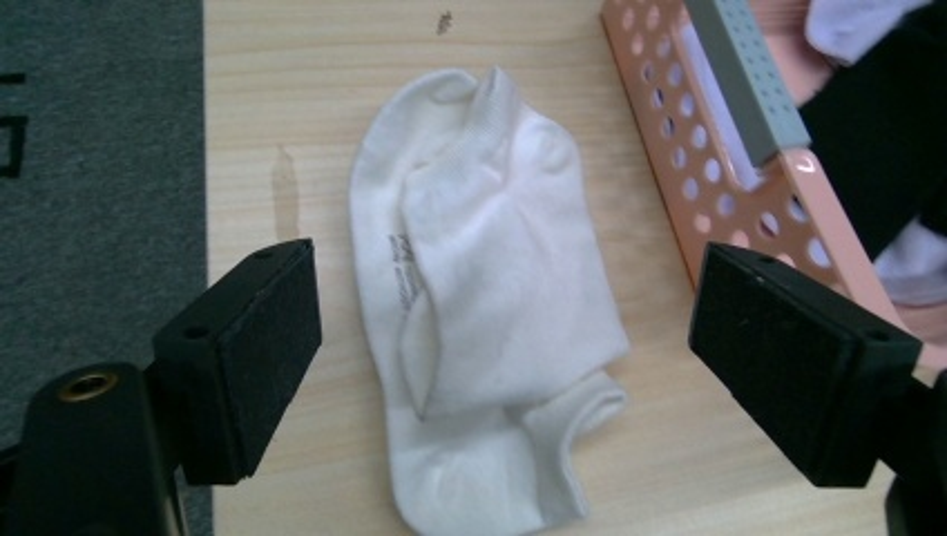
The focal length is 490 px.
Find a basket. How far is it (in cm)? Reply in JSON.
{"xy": [724, 188], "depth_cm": 18.2}
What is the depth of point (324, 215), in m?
0.201
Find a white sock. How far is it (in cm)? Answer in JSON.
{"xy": [481, 324], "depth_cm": 16.1}
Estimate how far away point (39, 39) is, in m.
0.908
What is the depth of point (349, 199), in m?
0.192
